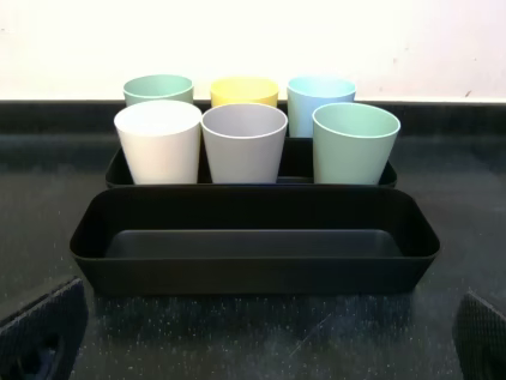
- To drag the black tray at (169, 240) toward the middle of the image, which side of it do you hold, right or left?
- right
- If the camera were pointing due south, would the yellow cup at (241, 89) be east or west of the teal cup at (343, 140)?
- east
- Does moving the teal cup at (343, 140) to the image centre require decreasing its x-coordinate?
- yes
